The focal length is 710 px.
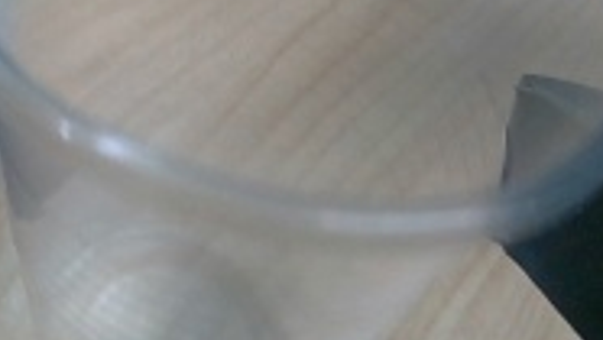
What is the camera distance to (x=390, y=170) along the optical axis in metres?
0.185

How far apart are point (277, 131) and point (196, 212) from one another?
119mm

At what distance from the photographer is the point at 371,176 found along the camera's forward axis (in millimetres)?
182

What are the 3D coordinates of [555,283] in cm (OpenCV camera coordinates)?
(3.1, 1.4, 9.7)

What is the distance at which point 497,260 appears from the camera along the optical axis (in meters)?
0.176

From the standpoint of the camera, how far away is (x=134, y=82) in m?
0.180

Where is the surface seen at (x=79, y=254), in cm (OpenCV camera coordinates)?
(-2.4, 0.9, 7.5)

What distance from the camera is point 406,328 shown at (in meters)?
0.157

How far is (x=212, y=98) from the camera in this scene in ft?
0.604

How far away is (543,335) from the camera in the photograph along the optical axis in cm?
16.6

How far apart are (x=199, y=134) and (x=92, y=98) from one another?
0.029 m

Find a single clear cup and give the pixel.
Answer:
(286,189)

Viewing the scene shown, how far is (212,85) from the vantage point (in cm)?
18.7
